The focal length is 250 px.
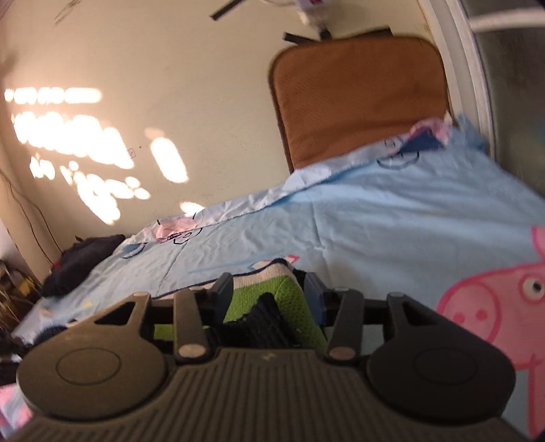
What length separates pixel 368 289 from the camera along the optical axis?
0.659 feet

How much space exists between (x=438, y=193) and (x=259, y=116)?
352 mm

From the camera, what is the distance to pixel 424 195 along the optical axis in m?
0.279

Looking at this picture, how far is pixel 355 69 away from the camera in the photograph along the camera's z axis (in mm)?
386

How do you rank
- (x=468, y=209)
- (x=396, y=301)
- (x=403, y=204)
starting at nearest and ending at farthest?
1. (x=396, y=301)
2. (x=468, y=209)
3. (x=403, y=204)

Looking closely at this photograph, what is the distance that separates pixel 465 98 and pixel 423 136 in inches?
6.62

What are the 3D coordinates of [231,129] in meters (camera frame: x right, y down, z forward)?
(-0.069, -0.182, 0.486)

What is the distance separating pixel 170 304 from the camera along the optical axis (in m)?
0.084

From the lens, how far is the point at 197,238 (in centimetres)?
45.7

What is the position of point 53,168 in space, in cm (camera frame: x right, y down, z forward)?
(-64.7, -15.2, 55.5)

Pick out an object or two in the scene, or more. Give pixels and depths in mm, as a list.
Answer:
- cream wall [170, 68]: 429 mm
- brown cushion [357, 98]: 411 mm

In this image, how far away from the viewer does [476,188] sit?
0.795 feet

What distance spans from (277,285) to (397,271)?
0.110 meters

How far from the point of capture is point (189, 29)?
38.8 centimetres

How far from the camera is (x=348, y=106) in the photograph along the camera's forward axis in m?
0.420

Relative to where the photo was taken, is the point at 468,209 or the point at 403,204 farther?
the point at 403,204

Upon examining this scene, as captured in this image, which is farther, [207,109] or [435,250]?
[207,109]

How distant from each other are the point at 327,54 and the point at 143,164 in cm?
46.2
